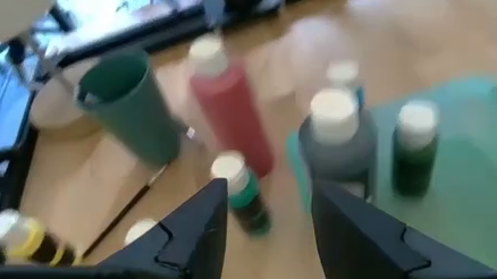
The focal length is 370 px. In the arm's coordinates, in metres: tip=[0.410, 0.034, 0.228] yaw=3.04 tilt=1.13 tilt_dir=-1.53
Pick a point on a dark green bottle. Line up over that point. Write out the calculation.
Dark green bottle: pixel (415, 150)
Where the gripper would land: below the picture
Error right in the picture ≈ 0.088 m
Error up in the picture ≈ 0.121 m
Picture right, in the arm's axes = (cos(yaw), sin(yaw)) = (cos(3.04), sin(3.04)) = (-0.995, 0.101)
Picture up, in the arm's axes = (-sin(yaw), cos(yaw)) = (-0.101, -0.995)
Move = error right × picture right + error up × picture up = 0.088 × (-0.995, 0.101) + 0.121 × (-0.101, -0.995) = (-0.100, -0.112) m
Target = tip + move = (0.410, 0.034) + (-0.100, -0.112) = (0.310, -0.078) m
Distance to move = √((-0.100)² + (-0.112)²) = 0.150 m
Lined up before moving (within 0.02 m)? 0.150 ≥ 0.02, so no
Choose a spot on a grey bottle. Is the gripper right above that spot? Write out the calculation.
Grey bottle: pixel (336, 138)
Where the gripper would land: below the picture
Error right in the picture ≈ 0.028 m
Error up in the picture ≈ 0.088 m
Picture right, in the arm's axes = (cos(yaw), sin(yaw)) = (cos(3.04), sin(3.04)) = (-0.995, 0.101)
Picture up, in the arm's axes = (-sin(yaw), cos(yaw)) = (-0.101, -0.995)
Move = error right × picture right + error up × picture up = 0.028 × (-0.995, 0.101) + 0.088 × (-0.101, -0.995) = (-0.037, -0.085) m
Target = tip + move = (0.410, 0.034) + (-0.037, -0.085) = (0.373, -0.051) m
Distance to move = √((-0.037)² + (-0.085)²) = 0.093 m
Lined up (within 0.02 m)? 0.093 ≥ 0.02, so no
